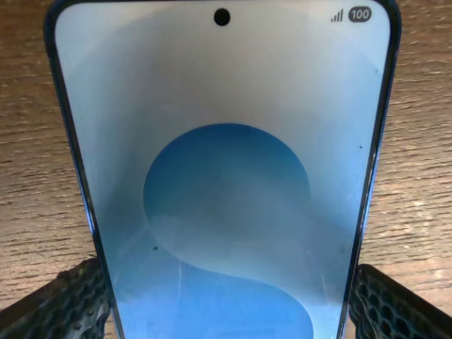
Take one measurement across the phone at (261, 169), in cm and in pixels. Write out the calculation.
Physical span ≈ 7.7 cm
Edges: (76, 169), (375, 169)
Span in the image = 375 - 76 = 299 px
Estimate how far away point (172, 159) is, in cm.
7.7
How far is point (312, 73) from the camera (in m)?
0.07
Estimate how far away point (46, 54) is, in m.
0.07
